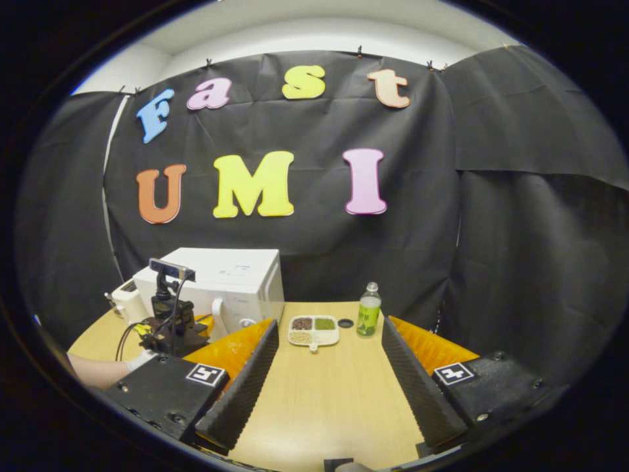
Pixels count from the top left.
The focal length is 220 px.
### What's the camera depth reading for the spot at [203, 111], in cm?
69.4 cm.

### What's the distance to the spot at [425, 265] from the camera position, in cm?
82.2 cm.

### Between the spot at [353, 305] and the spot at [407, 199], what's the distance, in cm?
52.7 cm.

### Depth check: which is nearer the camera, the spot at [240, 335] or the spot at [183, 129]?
The spot at [240, 335].

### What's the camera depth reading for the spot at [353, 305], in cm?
77.8 cm.

